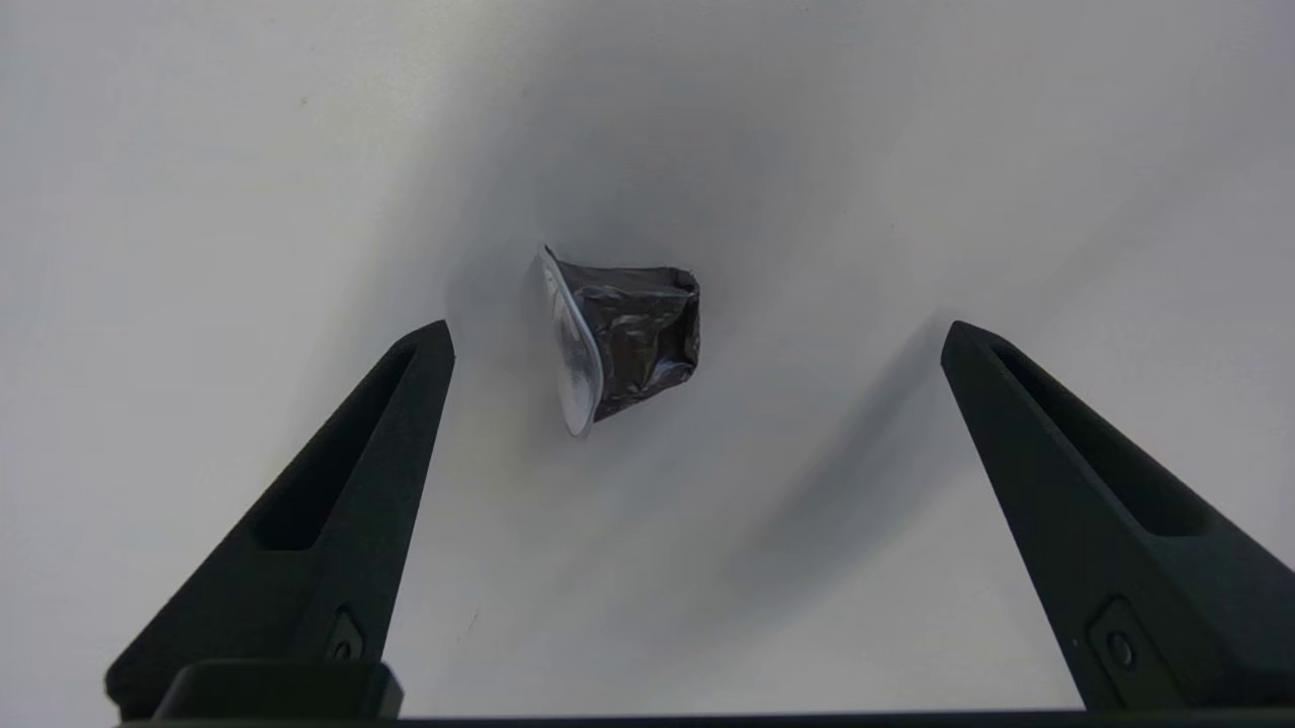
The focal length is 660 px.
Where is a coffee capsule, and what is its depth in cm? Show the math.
Position in the image: (622, 337)
Edge pixels: (557, 342), (700, 320)
Apparent size = sqrt((700 - 557)**2 + (342 - 320)**2) = 145 px
Physical size ~ 2.6 cm
Distance from the camera = focal length * physical size / apparent size = 660 * 2.6 / 145 = 11.8 cm
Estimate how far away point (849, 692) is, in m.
0.201
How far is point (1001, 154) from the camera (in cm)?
11.4
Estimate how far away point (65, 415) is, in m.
0.145
